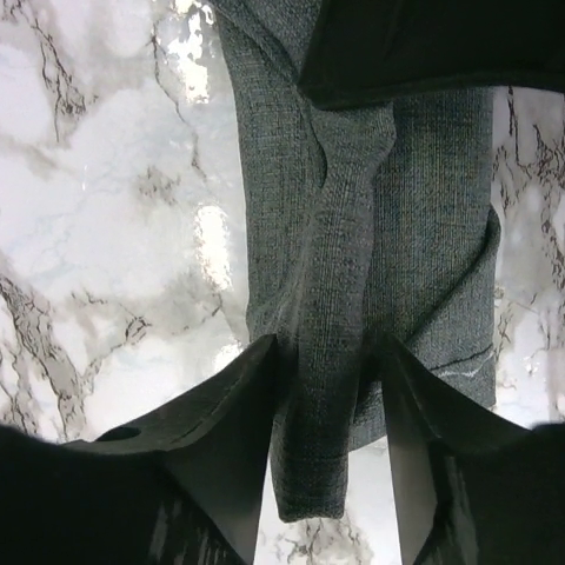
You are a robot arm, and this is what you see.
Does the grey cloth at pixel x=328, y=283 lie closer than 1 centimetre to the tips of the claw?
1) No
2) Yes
1
